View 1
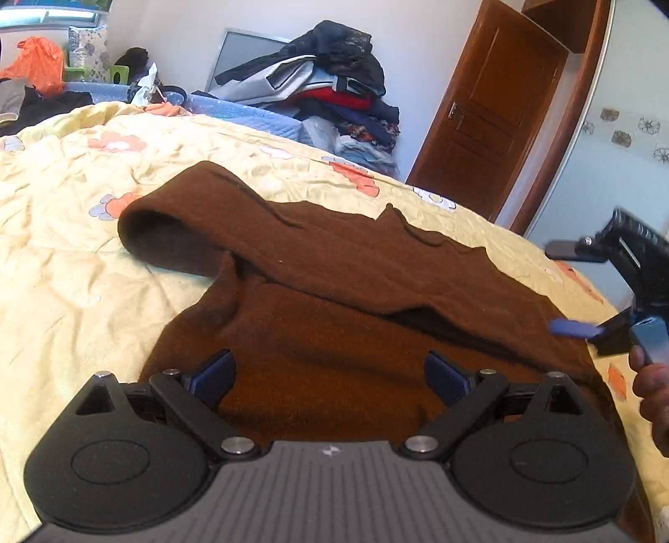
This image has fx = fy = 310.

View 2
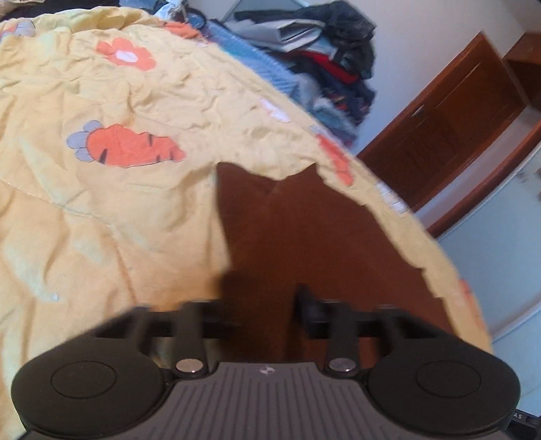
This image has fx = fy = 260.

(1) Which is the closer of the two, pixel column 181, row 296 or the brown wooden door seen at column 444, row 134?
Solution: pixel column 181, row 296
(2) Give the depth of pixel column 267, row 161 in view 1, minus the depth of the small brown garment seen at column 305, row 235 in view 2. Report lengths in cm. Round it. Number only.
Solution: 19
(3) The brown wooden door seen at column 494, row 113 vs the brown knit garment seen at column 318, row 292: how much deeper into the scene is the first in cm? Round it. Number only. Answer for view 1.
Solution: 178
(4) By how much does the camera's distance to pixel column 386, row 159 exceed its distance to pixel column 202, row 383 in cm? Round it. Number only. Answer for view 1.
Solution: 182
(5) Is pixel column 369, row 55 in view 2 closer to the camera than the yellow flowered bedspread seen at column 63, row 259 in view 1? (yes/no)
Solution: No
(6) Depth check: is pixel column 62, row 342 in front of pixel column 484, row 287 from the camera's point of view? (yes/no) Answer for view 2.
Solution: Yes
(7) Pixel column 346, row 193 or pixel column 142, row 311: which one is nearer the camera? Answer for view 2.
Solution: pixel column 142, row 311
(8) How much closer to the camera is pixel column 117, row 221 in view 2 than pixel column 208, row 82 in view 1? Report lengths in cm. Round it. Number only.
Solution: 185
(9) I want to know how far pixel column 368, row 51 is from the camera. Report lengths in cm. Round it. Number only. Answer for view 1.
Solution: 168
